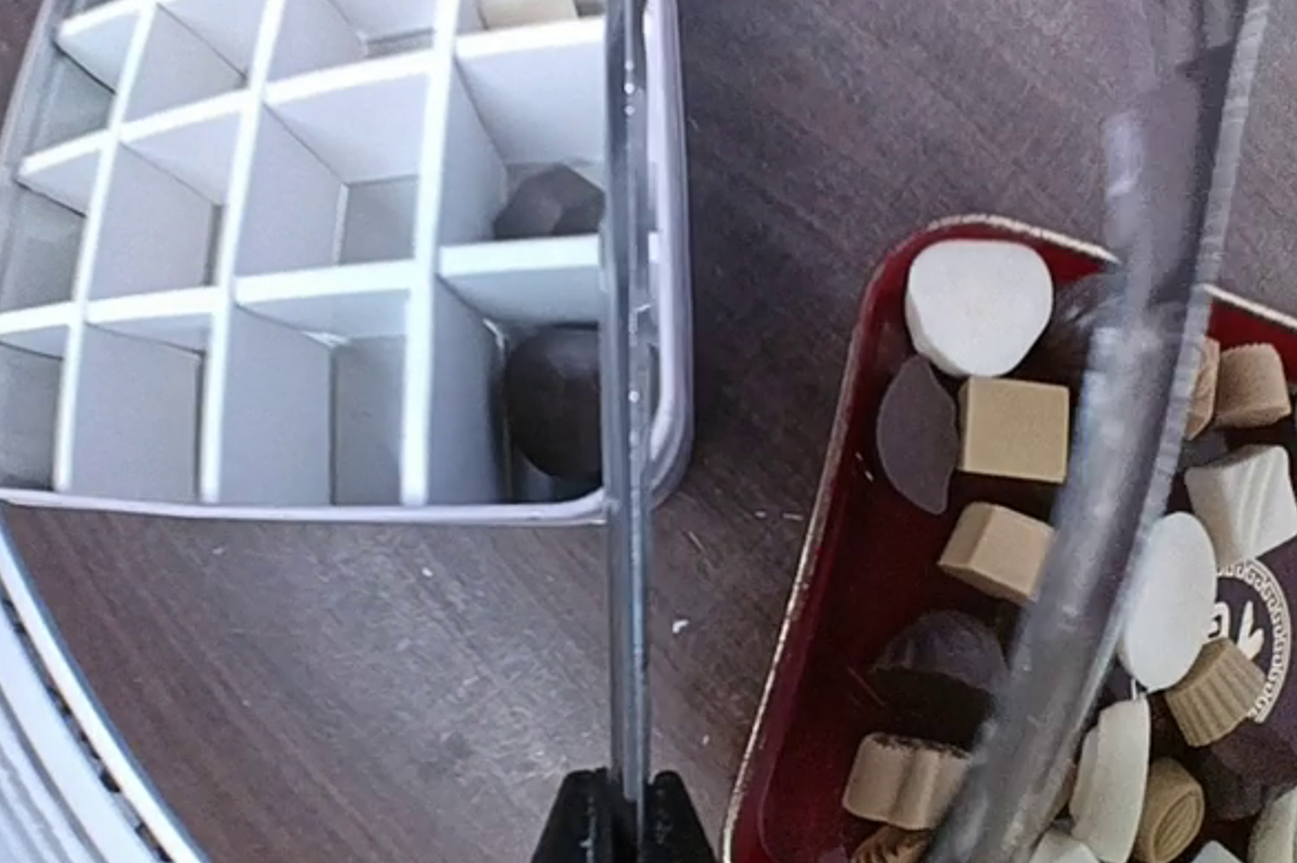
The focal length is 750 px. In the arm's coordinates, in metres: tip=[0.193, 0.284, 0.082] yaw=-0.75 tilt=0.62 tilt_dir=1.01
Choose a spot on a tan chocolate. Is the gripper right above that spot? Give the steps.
Tan chocolate: pixel (997, 547)
Spot straight below the gripper: (666, 699)
Offset right in the picture ≈ 0.069 m
Offset up in the picture ≈ 0.032 m
Picture right, in the arm's axes = (cos(yaw), sin(yaw)) = (cos(-0.75), sin(-0.75)) = (0.732, -0.682)
Picture up, in the arm's axes = (-sin(yaw), cos(yaw)) = (0.682, 0.732)
Move = offset right × picture right + offset up × picture up = 0.069 × (0.732, -0.682) + 0.032 × (0.682, 0.732) = (0.072, -0.024) m
Target = tip + move = (0.193, 0.284) + (0.072, -0.024) = (0.265, 0.260) m
Distance to move = √(0.072² + (-0.024)²) = 0.076 m
Lined up (within 0.02 m)? 0.076 ≥ 0.02, so no
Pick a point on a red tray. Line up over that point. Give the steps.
Red tray: pixel (870, 576)
Spot straight below the gripper: (666, 699)
Offset right in the picture ≈ 0.046 m
Offset up in the picture ≈ 0.027 m
Picture right, in the arm's axes = (cos(yaw), sin(yaw)) = (cos(-0.75), sin(-0.75)) = (0.732, -0.682)
Picture up, in the arm's axes = (-sin(yaw), cos(yaw)) = (0.682, 0.732)
Move = offset right × picture right + offset up × picture up = 0.046 × (0.732, -0.682) + 0.027 × (0.682, 0.732) = (0.052, -0.012) m
Target = tip + move = (0.193, 0.284) + (0.052, -0.012) = (0.245, 0.272) m
Distance to move = √(0.052² + (-0.012)²) = 0.053 m
Lined up before moving (within 0.02 m)? 0.053 ≥ 0.02, so no
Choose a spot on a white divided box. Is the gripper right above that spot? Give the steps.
White divided box: pixel (251, 304)
Spot straight below the gripper: (666, 699)
Offset right in the picture ≈ -0.076 m
Offset up in the picture ≈ 0.082 m
Picture right, in the arm's axes = (cos(yaw), sin(yaw)) = (cos(-0.75), sin(-0.75)) = (0.732, -0.682)
Picture up, in the arm's axes = (-sin(yaw), cos(yaw)) = (0.682, 0.732)
Move = offset right × picture right + offset up × picture up = -0.076 × (0.732, -0.682) + 0.082 × (0.682, 0.732) = (0.000, 0.112) m
Target = tip + move = (0.193, 0.284) + (0.000, 0.112) = (0.193, 0.396) m
Distance to move = √(0.000² + 0.112²) = 0.112 m
Lined up (within 0.02 m)? 0.112 ≥ 0.02, so no
